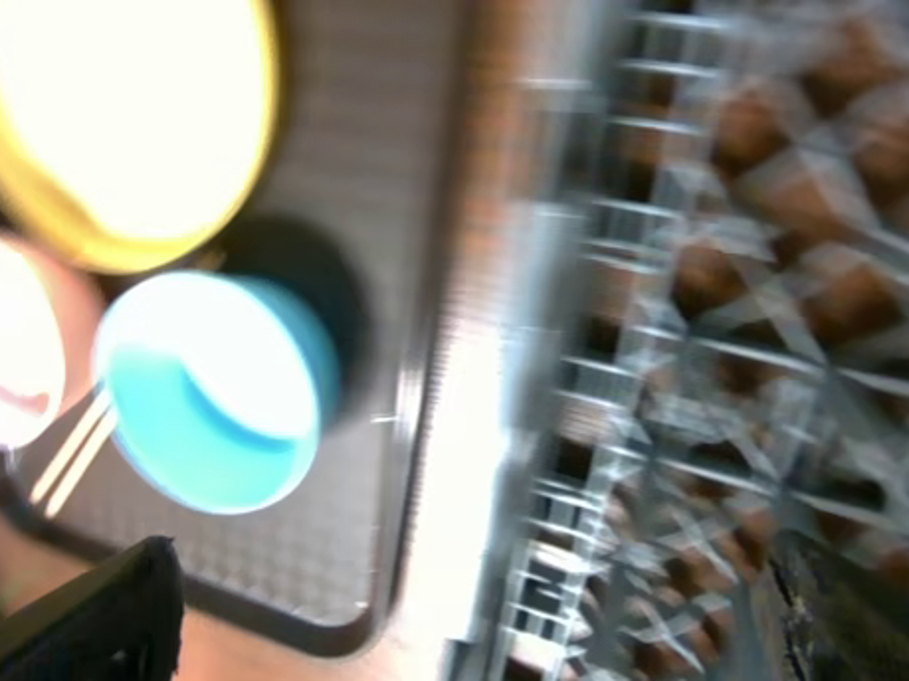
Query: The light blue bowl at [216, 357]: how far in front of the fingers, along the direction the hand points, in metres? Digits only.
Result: 0.247
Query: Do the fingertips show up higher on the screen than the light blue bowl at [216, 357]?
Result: no
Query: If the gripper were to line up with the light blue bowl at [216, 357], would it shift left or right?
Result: left
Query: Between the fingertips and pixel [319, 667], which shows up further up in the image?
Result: the fingertips
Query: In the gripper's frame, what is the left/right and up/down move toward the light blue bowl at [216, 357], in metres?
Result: 0.135 to the left, 0.077 down
